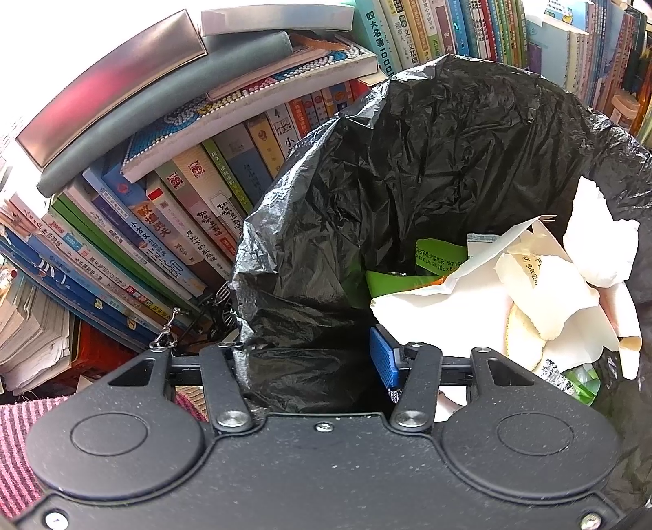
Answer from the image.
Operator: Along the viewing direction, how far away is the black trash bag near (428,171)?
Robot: 7.9 inches
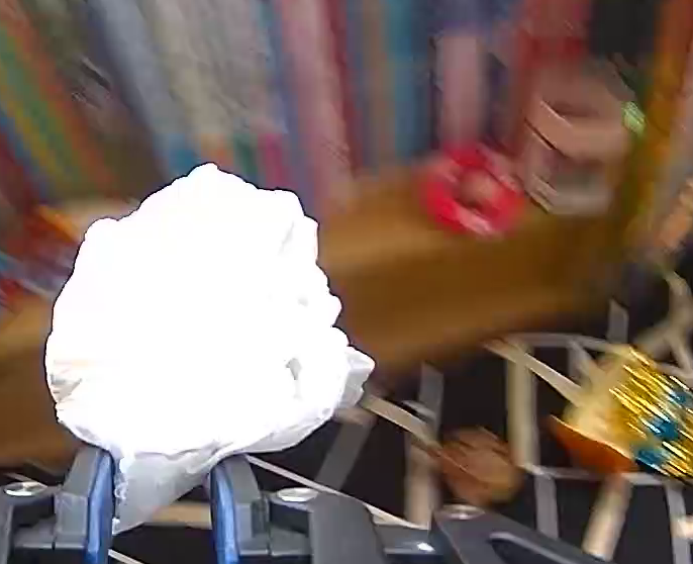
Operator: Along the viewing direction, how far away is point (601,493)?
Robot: 14.5 inches
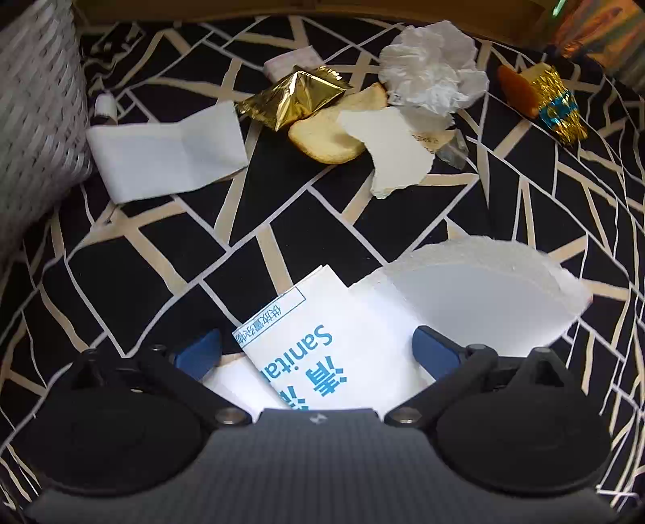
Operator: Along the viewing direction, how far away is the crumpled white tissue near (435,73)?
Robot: 6.3 inches
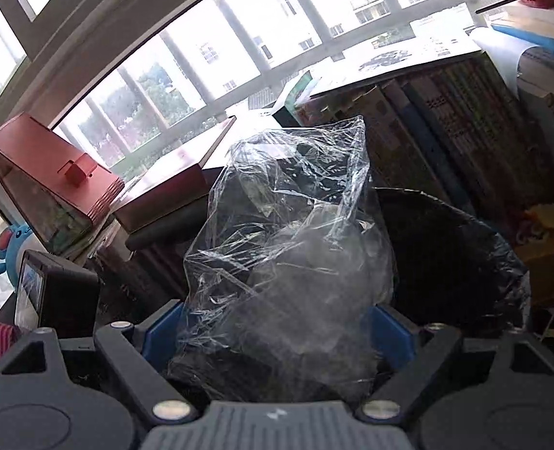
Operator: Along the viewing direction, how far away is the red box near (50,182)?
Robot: 18.4 inches
